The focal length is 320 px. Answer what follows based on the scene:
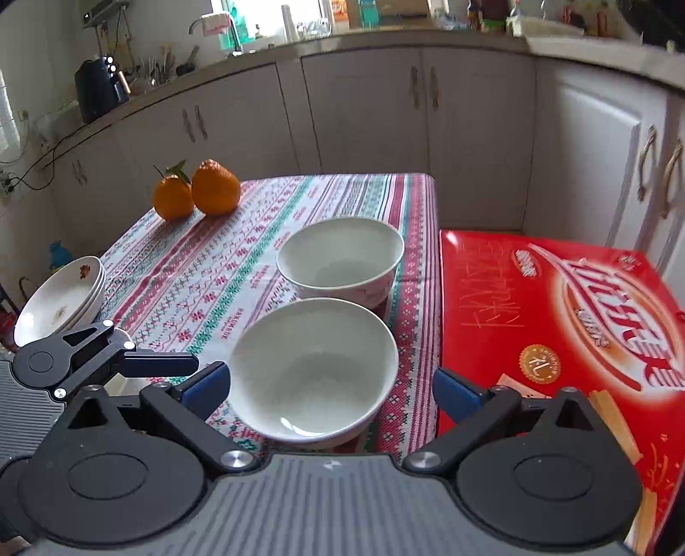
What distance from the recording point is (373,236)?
0.30 meters

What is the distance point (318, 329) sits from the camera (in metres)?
0.23

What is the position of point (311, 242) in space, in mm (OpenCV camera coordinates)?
(-20, -51, 312)

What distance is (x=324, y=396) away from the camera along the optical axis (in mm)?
224

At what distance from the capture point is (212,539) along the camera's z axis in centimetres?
3.3

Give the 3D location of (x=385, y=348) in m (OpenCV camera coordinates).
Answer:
(0.034, 0.034, 0.197)

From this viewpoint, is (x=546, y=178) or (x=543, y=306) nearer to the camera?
(x=543, y=306)

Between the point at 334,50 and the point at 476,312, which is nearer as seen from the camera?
the point at 476,312

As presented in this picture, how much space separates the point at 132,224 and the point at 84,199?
0.39 m

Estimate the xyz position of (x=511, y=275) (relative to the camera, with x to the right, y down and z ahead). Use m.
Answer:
(0.193, -0.019, 0.304)

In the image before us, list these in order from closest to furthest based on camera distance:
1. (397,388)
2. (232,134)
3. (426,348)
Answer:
(397,388) < (426,348) < (232,134)

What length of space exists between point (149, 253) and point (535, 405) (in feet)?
1.71

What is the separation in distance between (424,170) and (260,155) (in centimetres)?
59.4

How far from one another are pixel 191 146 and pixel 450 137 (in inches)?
38.08

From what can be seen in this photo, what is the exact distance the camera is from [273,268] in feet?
1.18

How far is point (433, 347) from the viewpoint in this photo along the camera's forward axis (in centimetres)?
24.8

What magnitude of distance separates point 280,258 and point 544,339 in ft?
0.82

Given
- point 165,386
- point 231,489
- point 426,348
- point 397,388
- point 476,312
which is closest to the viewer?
point 231,489

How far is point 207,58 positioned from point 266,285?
1.57m

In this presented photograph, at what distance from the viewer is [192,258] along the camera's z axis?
0.41 m

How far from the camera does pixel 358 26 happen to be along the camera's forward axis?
0.96 metres

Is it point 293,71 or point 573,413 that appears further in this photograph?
point 293,71

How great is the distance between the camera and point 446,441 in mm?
62
